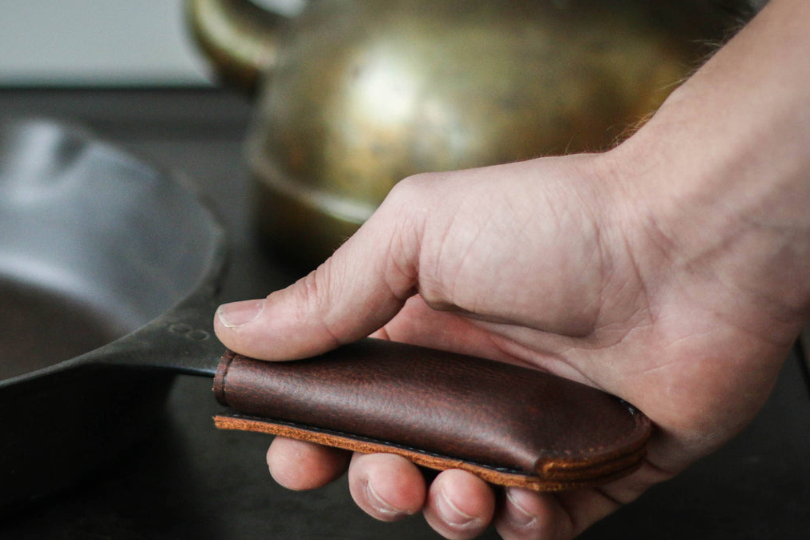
From this vantage point, how far off is the brown leather handle cover?
Answer:
49.7 cm
From this vantage point, how far off is the point at (627,33)?
Answer:
66.3 cm
From this vantage point, how far off is the point at (301,138)?
Answer:
70.7 cm
From this vantage point, how far off is the point at (522,446)?
Answer:
48.2 cm
